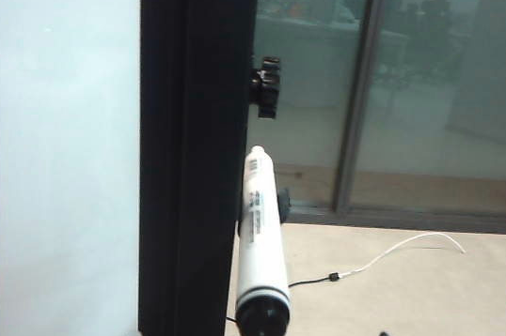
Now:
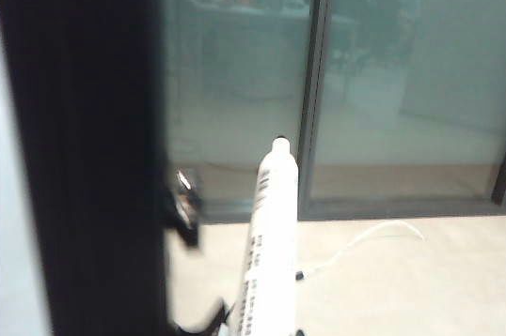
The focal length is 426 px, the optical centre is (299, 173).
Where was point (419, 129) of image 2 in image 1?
[464, 143]
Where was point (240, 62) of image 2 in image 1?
[289, 72]
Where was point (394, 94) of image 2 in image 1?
[439, 107]
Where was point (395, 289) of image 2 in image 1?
[433, 302]
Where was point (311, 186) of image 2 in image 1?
[351, 192]
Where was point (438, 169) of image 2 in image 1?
[483, 185]
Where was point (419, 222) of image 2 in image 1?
[461, 238]
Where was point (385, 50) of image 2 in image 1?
[431, 63]
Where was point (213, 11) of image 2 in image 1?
[267, 23]
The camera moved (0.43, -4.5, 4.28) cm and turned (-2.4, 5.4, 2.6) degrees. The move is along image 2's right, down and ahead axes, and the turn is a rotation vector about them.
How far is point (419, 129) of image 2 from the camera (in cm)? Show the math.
Match in image 1: (464, 143)
Lens distortion: small
Without the rotation = (464, 143) rotated by (2.4, -5.4, -2.6) degrees = (418, 120)
Shift in y = 120 - 129 = -9 px, too small to triangulate
Estimated depth: about 190.9 cm
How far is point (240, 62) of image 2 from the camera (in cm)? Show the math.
Match in image 1: (289, 72)
Lens distortion: small
Without the rotation = (289, 72) rotated by (2.4, -5.4, -2.6) degrees = (243, 54)
Shift in y = 54 - 62 = -8 px, too small to triangulate
Estimated depth: about 161.7 cm
